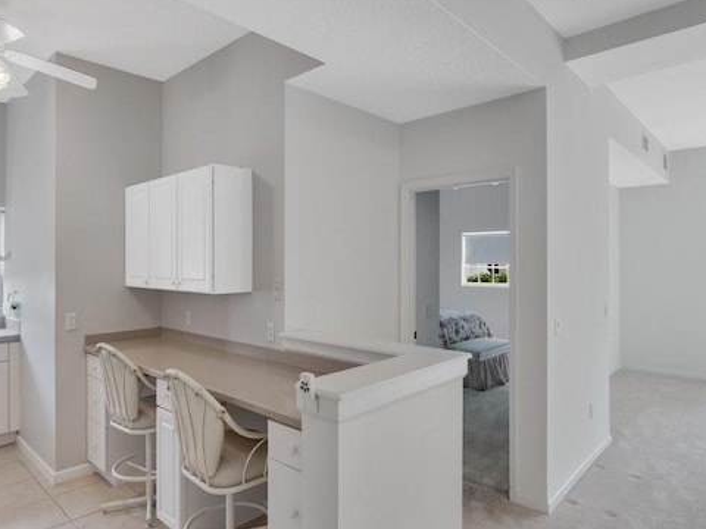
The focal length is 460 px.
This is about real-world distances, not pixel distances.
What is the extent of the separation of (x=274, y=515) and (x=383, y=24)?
2198mm

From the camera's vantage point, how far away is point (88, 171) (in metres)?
3.57

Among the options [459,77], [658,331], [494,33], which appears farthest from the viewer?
[658,331]

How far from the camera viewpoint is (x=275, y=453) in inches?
78.0

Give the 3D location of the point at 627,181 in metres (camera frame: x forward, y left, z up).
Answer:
(6.30, -3.74, 1.14)

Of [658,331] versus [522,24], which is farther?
[658,331]

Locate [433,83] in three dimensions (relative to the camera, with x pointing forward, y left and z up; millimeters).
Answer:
(2808, -494, 1123)

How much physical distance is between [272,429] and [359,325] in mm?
1548

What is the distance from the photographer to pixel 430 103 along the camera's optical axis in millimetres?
3228

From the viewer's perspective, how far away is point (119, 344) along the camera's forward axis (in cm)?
370

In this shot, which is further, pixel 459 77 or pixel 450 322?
pixel 450 322

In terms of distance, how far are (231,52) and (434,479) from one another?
3132 millimetres

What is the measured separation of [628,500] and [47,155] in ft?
15.9

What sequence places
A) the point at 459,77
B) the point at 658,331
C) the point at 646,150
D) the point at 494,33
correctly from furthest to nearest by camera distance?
the point at 658,331, the point at 646,150, the point at 459,77, the point at 494,33

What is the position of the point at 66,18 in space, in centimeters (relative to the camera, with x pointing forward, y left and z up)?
(291, 186, 161)

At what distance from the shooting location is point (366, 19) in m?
2.01

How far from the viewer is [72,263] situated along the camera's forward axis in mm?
3479

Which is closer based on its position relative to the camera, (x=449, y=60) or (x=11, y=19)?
(x=449, y=60)

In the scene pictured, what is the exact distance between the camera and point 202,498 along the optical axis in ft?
8.29

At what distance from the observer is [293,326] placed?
3028 mm

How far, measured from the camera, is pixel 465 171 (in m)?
3.34

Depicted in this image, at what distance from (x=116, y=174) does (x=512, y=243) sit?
10.3ft

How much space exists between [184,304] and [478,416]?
3.01m
